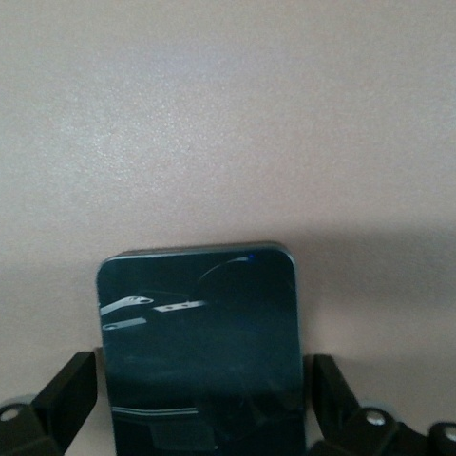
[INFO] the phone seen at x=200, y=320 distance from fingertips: 4.1 centimetres.
